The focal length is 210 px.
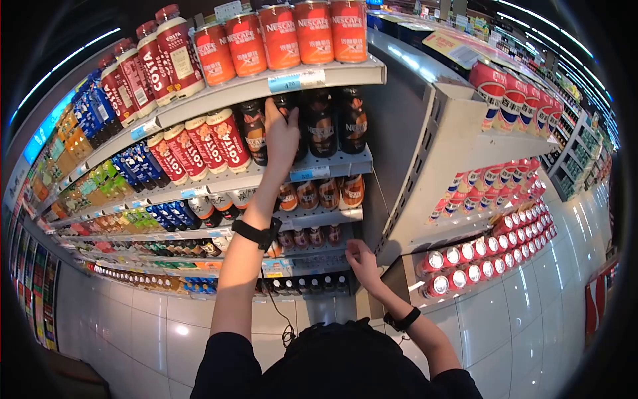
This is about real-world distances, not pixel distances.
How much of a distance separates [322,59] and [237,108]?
0.187m

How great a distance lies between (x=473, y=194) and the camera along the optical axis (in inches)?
16.34

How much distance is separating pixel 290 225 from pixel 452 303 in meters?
1.545

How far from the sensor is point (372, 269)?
0.430 metres

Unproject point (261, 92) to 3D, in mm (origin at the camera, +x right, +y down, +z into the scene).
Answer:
(-77, -160, 266)

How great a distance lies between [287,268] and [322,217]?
55.5 cm

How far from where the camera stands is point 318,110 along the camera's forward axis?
1.113 feet

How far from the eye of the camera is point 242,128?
0.368 meters

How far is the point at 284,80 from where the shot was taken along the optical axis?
0.250 m

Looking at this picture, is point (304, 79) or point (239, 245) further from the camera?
point (239, 245)

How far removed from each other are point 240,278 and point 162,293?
5.628ft

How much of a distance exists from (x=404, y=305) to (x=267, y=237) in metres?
0.320

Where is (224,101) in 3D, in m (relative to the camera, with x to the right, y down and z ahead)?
(-0.141, -0.157, 0.273)

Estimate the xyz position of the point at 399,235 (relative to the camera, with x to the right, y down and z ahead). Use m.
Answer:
(0.205, 0.083, 0.458)

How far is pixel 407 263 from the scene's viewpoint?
0.650 m

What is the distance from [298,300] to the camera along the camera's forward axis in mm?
1367

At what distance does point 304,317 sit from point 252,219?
1.314 meters

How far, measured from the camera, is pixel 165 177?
0.427 meters

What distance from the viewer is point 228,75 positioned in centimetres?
25.9
